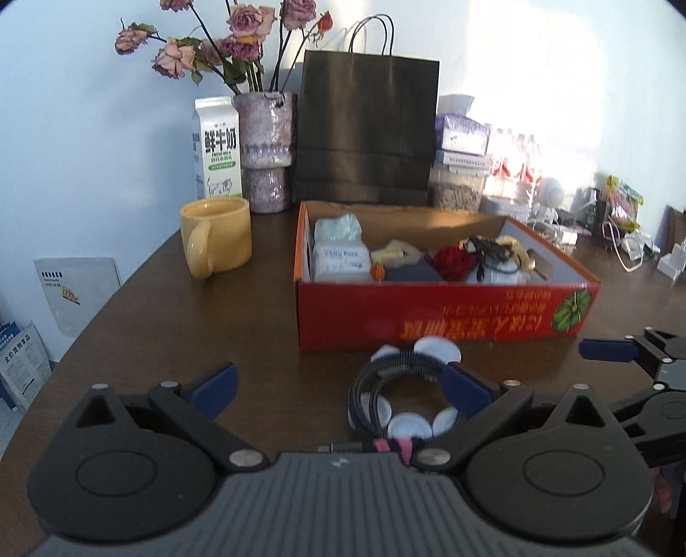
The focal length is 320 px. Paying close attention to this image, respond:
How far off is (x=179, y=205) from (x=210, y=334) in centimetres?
54.5

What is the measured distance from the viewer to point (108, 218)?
69.5 centimetres

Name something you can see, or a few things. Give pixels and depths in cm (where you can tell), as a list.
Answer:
- red box [429, 317]: 25.8 cm
- coiled black cable [399, 386]
- table [150, 309]: 31.1 cm

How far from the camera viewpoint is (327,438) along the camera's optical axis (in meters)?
0.198

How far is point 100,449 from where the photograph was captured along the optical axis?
4.9cm

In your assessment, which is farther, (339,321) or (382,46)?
(382,46)

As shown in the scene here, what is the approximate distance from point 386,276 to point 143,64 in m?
0.753

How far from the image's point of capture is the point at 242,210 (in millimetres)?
380

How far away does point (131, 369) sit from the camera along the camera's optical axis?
23.2cm

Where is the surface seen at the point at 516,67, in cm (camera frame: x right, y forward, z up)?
(41.7, 54.1, 52.0)

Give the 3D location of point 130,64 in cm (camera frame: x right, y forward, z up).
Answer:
(-50.8, 50.4, 53.6)

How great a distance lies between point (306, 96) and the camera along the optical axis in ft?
1.647

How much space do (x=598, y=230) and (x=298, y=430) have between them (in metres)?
0.914

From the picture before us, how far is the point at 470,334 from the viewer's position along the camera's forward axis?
27.6 centimetres

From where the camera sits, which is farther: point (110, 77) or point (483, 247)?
point (110, 77)

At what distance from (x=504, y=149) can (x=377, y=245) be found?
44.3 centimetres

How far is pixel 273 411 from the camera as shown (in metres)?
0.215

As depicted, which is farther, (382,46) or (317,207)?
(382,46)
